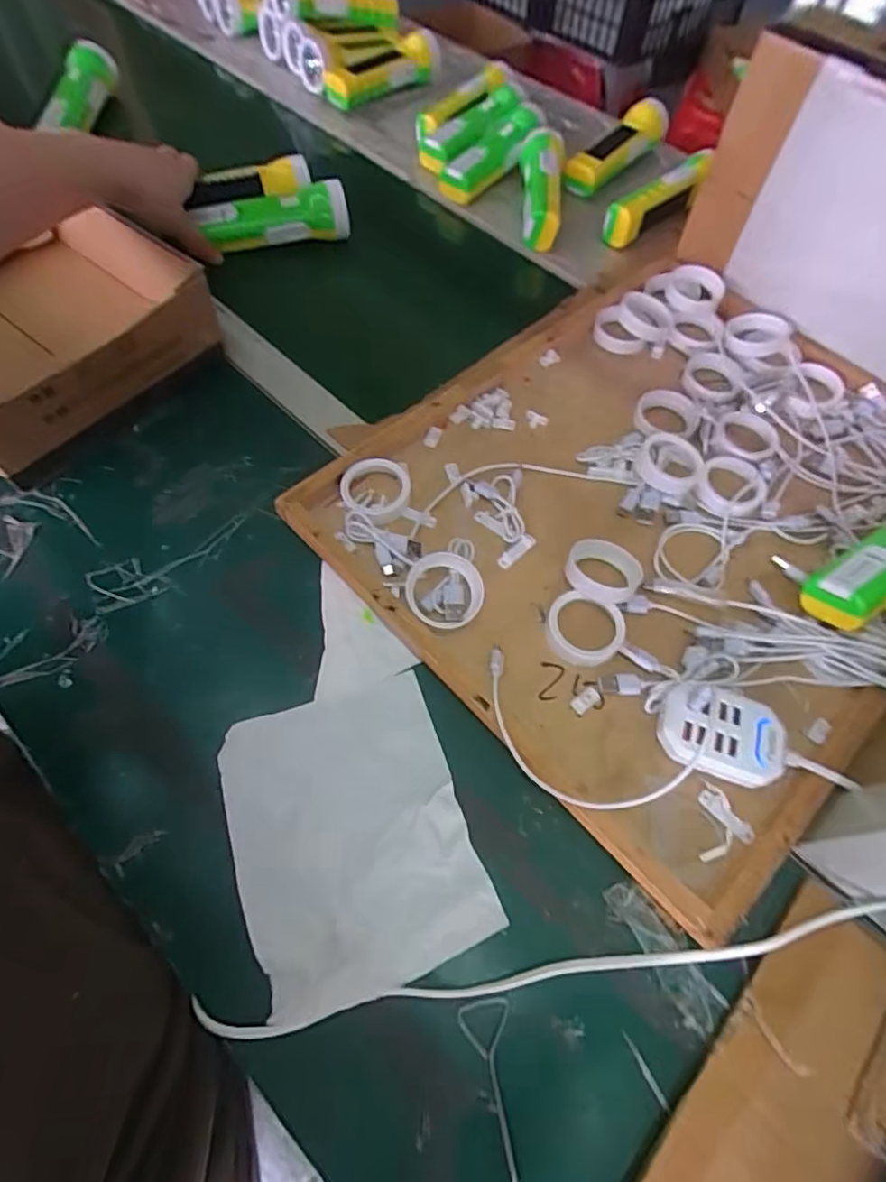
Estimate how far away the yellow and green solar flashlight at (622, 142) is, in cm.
71.5
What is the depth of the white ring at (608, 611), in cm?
40.4
